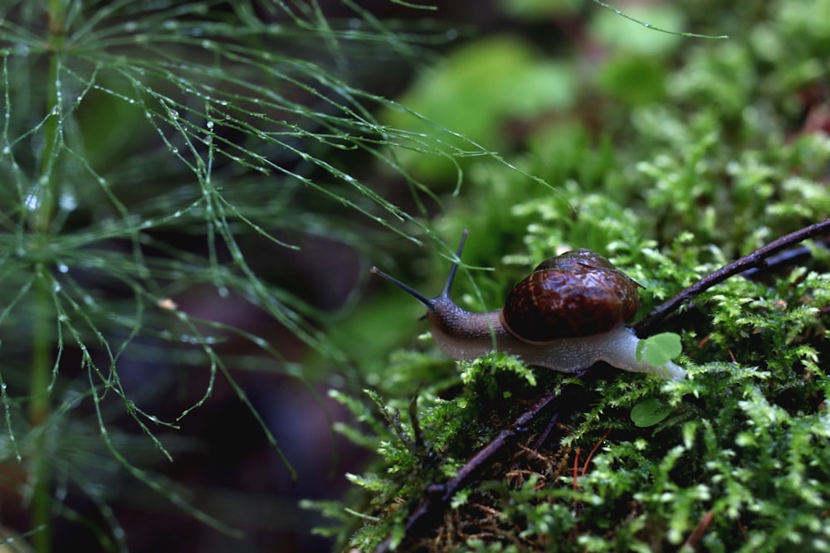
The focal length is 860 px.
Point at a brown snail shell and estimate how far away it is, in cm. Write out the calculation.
Pixel: (570, 299)
Opposite edges: (500, 316), (638, 284)
Size in pixels = sqrt((638 - 500)^2 + (316 - 284)^2) = 142 px
Real size: about 1.9 cm
Depth = focal length * real size / size in pixels = 860 * 1.9 / 142 = 11.5 cm
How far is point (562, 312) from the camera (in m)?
0.11
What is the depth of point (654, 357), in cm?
11.1
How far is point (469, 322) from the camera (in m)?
0.13
